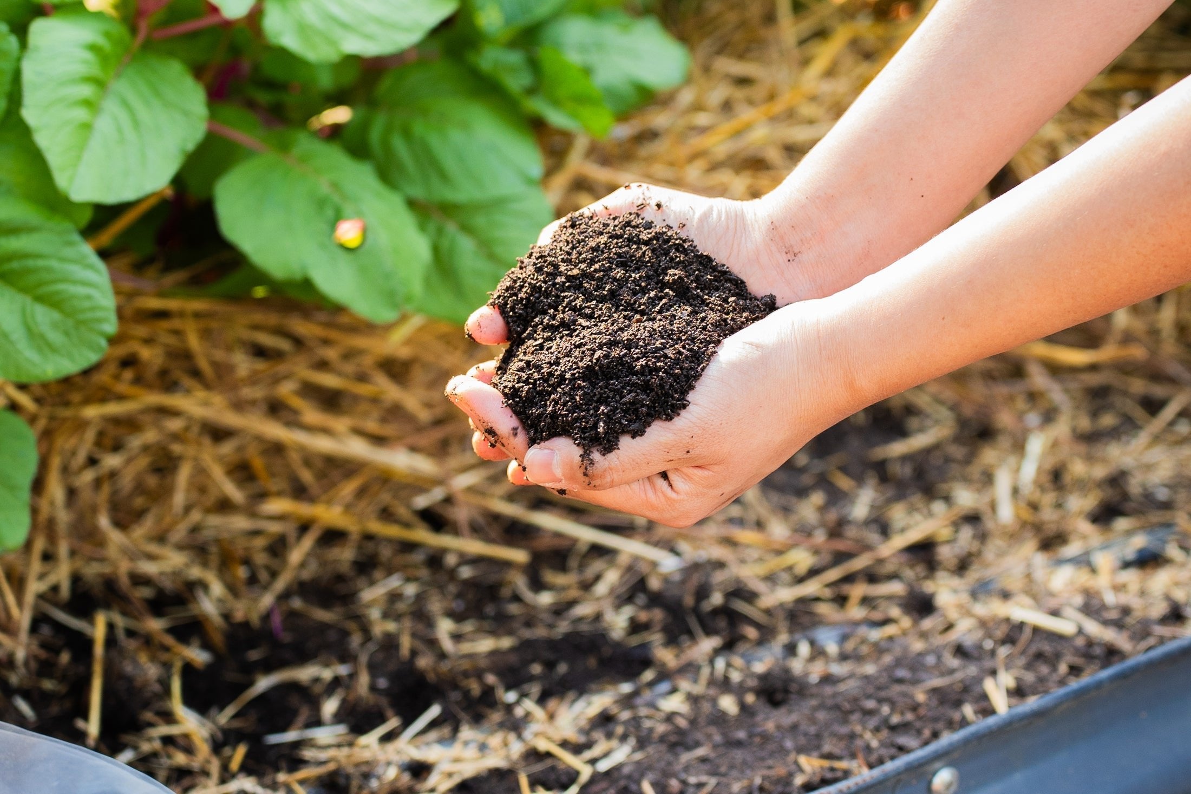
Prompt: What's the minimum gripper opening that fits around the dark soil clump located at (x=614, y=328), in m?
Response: 0.085 m

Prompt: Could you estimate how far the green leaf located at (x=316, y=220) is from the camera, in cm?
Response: 67.5 cm

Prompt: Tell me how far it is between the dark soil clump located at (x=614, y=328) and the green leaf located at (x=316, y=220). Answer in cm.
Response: 19.7 cm

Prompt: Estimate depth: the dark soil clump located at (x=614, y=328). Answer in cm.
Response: 54.9 cm

